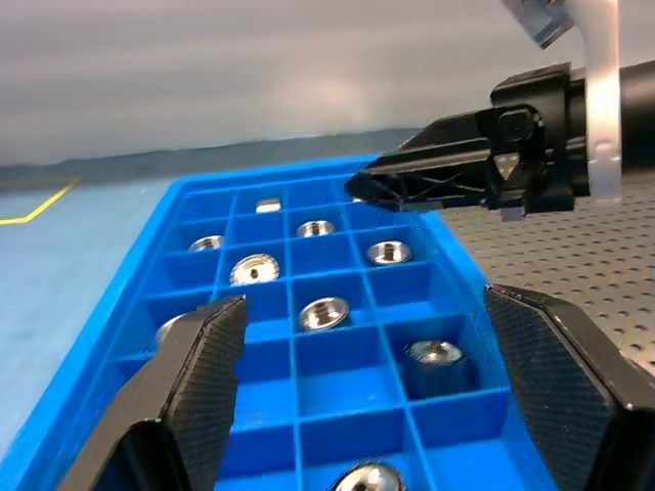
Does the metal rollers located at (323, 313) lie beyond 60 cm of the camera?
[A] No [B] Yes
A
Depth reading at the spot at (61, 294)?
[A] 59.2 cm [B] 87.5 cm [C] 40.1 cm
C
Camera-to-spot at (523, 155) range?
[A] 16.6 cm [B] 8.3 cm
A
If I'm looking through this camera, how far away is the spot at (306, 198)?
[A] 79.4 cm [B] 45.3 cm [C] 138.9 cm
B
How far does the camera sit from the spot at (390, 231)?
[A] 131.1 cm [B] 67.7 cm [C] 35.0 cm [D] 18.1 cm
C
How far does the spot at (192, 391) lie from the point of view of this shot?
[A] 1.2 cm [B] 3.9 cm [C] 7.0 cm [D] 2.2 cm
C
